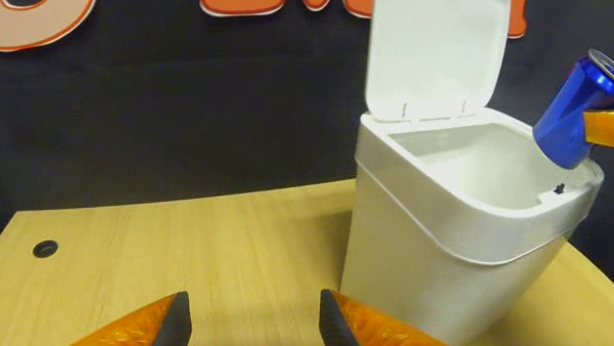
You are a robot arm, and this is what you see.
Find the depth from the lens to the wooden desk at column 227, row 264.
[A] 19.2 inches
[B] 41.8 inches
A
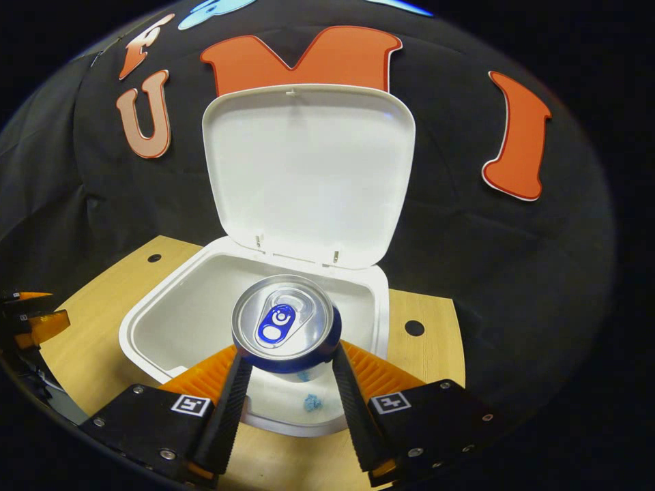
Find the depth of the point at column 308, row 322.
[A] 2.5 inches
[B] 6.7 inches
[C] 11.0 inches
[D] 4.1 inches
D
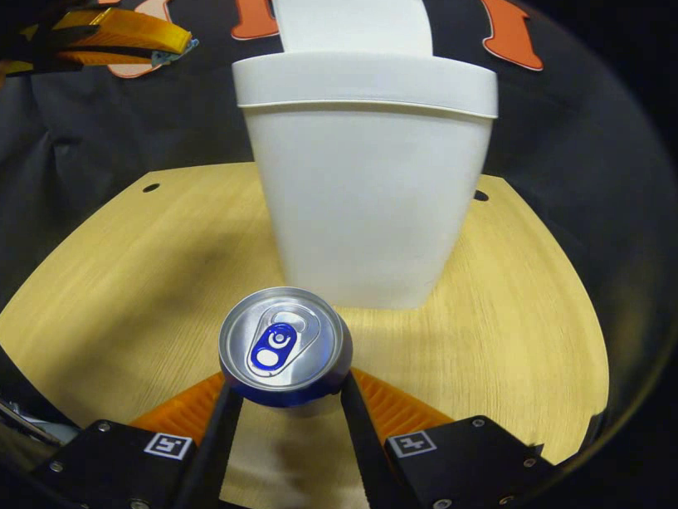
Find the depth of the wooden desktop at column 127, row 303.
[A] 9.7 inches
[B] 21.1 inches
A
